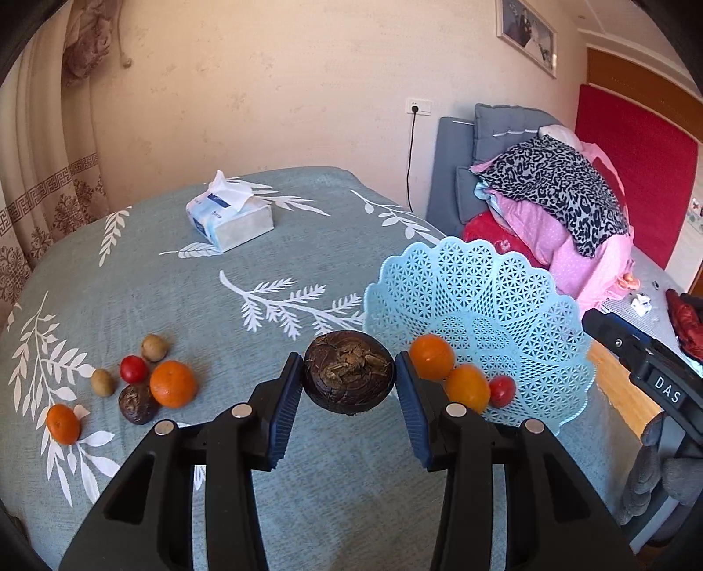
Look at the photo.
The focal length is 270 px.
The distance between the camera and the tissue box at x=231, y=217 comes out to 32.2 cm.
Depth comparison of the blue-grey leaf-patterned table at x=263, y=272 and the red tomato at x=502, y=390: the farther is the blue-grey leaf-patterned table.
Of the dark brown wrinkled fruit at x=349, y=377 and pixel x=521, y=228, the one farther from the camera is pixel x=521, y=228.
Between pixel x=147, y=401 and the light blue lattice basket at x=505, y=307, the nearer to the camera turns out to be pixel x=147, y=401.
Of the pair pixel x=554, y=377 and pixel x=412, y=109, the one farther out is pixel x=412, y=109.
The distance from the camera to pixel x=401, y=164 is 135.5 cm.
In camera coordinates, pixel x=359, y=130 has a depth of 113.7 cm.
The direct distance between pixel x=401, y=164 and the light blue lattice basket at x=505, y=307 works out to 131.4 cm.
